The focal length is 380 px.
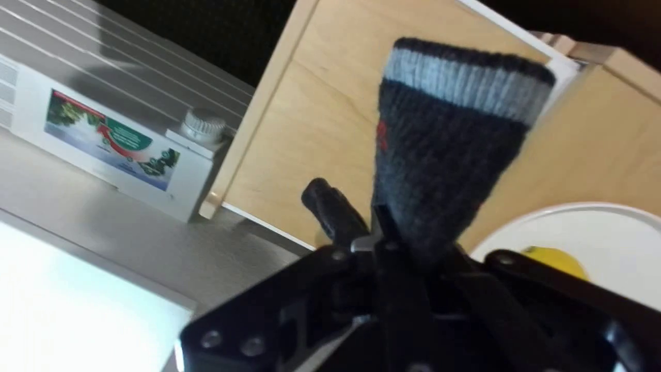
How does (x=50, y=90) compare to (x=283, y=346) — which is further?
(x=50, y=90)

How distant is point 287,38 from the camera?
40.7cm

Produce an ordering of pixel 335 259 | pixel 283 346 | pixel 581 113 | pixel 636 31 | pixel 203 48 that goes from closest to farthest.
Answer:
pixel 283 346, pixel 335 259, pixel 581 113, pixel 636 31, pixel 203 48

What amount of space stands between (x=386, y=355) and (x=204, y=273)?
559 millimetres

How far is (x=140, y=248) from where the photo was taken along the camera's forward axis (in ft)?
1.832

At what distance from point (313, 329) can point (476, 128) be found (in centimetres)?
7.6

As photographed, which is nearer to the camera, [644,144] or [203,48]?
[644,144]

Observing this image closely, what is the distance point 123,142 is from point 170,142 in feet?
0.256

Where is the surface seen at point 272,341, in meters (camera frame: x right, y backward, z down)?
(-0.013, -0.087, 0.035)

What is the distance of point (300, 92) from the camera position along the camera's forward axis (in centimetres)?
43.4

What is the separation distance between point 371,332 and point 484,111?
65 mm

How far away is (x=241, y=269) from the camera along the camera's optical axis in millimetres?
631

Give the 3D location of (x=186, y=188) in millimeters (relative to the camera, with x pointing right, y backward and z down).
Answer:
(-238, -627, 2)

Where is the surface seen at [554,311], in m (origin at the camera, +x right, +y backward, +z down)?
(0.063, -0.107, 0.035)

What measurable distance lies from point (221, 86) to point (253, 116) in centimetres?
46.1

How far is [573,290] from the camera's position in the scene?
4.20 inches

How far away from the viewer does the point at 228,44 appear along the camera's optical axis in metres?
1.100

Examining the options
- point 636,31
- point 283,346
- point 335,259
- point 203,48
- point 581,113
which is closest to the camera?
point 283,346

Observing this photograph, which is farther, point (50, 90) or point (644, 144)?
point (50, 90)

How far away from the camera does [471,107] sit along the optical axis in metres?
0.105

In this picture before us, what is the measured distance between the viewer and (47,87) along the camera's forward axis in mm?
570

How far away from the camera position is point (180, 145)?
58.5 centimetres

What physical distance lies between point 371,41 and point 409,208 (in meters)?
0.325
